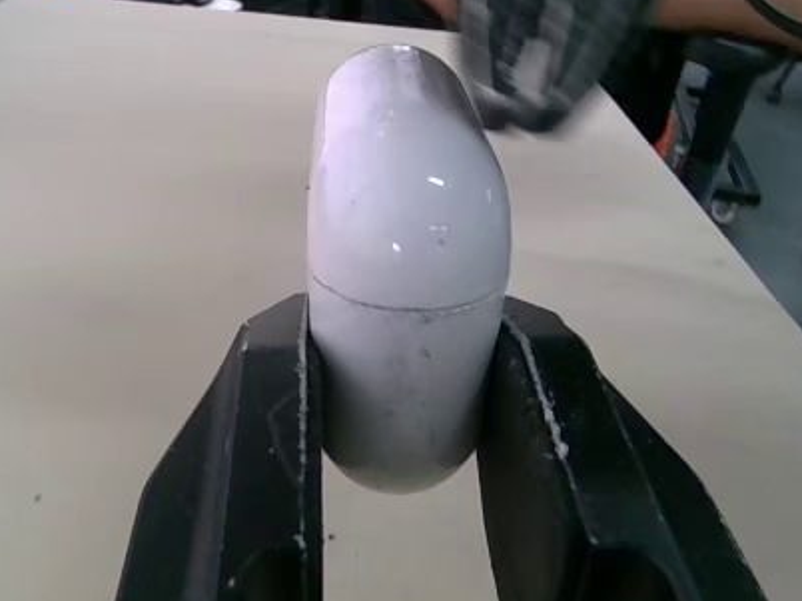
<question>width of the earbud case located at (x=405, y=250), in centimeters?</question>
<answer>2.0</answer>
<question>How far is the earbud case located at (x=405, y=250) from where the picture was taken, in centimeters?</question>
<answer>7.1</answer>
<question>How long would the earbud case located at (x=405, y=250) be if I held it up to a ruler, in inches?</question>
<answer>2.0</answer>
